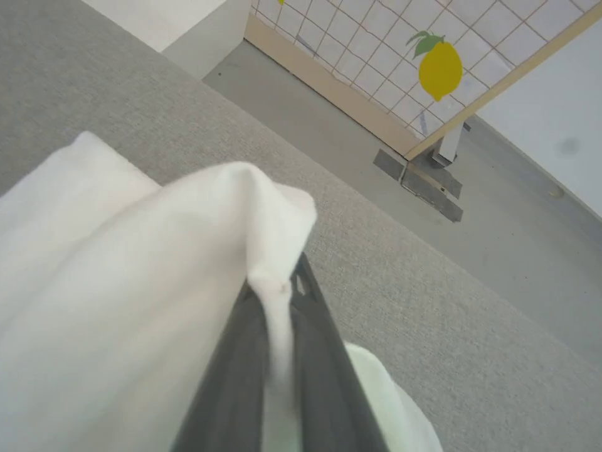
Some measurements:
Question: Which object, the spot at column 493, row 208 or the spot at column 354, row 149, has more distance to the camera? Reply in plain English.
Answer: Between the spot at column 493, row 208 and the spot at column 354, row 149, the greater distance from the camera belongs to the spot at column 493, row 208.

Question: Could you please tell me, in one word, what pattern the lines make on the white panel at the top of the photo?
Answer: Grid

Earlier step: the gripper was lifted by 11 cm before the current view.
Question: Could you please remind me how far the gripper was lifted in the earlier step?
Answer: The gripper was lifted by 11 cm.

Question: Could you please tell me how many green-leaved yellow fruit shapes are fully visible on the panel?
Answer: There is one fully visible yellow fruit shape with green leaves.

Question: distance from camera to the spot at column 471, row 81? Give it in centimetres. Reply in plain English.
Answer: The depth of the spot at column 471, row 81 is 56.2 centimetres.

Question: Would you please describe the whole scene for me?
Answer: A white cloth-like material hangs close to the camera, with dark, blurry finger-like shapes at the bottom centre. Behind it is a speckled grey surface, and beyond that a smoother grey area. At the top is a white panel decorated with printed fruit and edged with a beige strip.

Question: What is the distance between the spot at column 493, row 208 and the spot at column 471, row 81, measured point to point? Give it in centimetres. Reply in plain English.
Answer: The spot at column 493, row 208 and the spot at column 471, row 81 are 40.2 centimetres apart.

